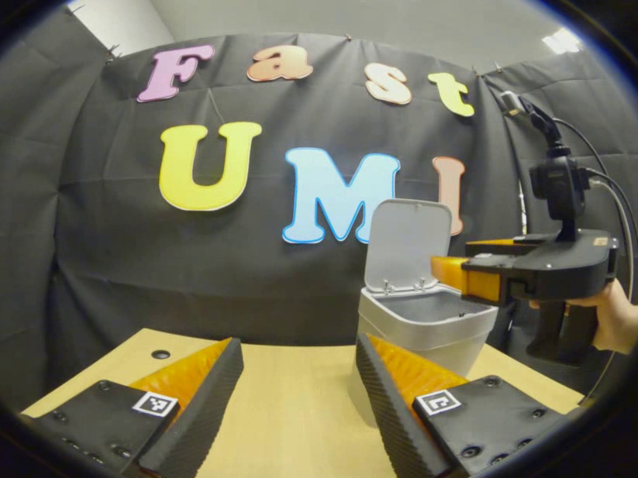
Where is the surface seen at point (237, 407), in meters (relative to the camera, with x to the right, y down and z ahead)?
(-0.164, 0.419, 0.400)

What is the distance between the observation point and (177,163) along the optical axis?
2.129 ft

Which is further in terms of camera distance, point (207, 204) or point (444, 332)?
point (207, 204)

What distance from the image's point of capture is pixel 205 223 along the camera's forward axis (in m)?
0.684

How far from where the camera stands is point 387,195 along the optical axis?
764 mm

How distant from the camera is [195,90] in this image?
65.2 cm

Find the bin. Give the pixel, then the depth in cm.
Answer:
(425, 328), 30.8 cm

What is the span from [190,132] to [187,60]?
42.6 cm

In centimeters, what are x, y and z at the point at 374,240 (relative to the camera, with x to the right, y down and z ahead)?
(10.5, 0.3, 45.5)

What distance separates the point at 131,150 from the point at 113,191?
0.570 feet

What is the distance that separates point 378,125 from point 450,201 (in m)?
0.395

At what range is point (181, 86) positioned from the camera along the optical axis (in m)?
0.636

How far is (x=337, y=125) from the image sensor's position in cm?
74.6

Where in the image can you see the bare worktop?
(298, 429)

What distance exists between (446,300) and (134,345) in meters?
0.876

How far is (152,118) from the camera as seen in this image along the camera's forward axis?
2.055ft

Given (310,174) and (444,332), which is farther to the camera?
(310,174)

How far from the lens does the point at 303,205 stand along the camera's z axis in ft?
2.374
